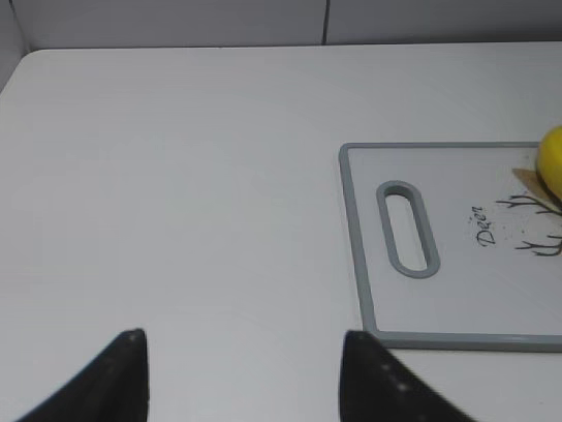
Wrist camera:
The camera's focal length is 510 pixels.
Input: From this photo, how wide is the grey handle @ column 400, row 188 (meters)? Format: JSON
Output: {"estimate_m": 0.041}
